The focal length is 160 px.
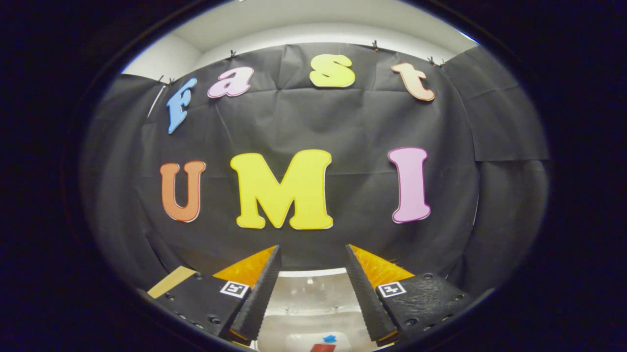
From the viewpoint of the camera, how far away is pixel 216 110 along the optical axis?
49.4 cm

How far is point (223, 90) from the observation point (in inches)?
19.30

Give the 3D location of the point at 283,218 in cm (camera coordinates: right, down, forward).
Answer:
(-10.8, 14.1, 51.2)

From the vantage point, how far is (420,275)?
0.062 m

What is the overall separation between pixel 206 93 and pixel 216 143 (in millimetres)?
336

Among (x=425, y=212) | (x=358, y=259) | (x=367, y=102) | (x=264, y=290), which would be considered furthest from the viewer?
(x=367, y=102)

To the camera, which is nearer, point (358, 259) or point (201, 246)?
point (358, 259)

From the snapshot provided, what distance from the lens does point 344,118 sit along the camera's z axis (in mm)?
519

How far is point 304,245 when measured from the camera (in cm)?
51.8

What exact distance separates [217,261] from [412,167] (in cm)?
89.7

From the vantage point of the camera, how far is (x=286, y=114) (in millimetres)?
515

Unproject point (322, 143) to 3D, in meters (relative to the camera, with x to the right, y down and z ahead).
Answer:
(0.025, -0.148, 0.513)

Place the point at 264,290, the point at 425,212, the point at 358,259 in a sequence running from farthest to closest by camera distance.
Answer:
the point at 425,212 → the point at 358,259 → the point at 264,290

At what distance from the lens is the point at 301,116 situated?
0.517 metres

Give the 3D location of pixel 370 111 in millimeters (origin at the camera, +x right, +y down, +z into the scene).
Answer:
(211, -308, 515)

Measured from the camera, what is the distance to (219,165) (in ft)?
1.641

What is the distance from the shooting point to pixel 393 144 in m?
0.502

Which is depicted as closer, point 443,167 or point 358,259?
point 358,259

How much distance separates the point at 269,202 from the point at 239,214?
0.433 ft

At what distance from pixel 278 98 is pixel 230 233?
2.037 feet

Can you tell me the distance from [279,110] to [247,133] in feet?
0.502

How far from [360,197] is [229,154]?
49.4cm
